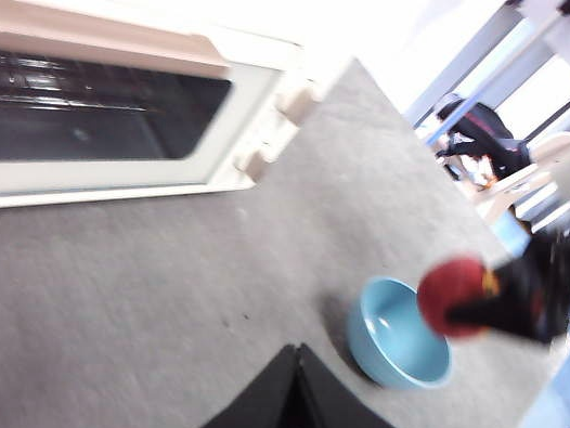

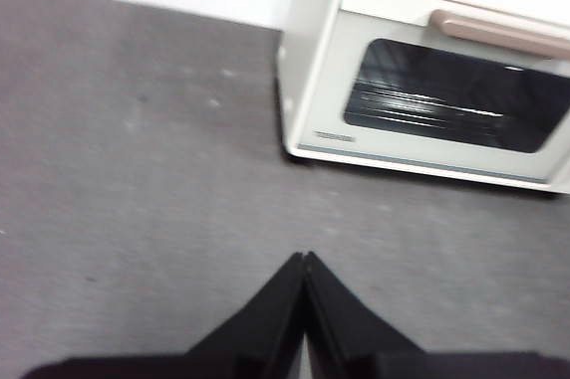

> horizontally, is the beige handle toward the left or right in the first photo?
left
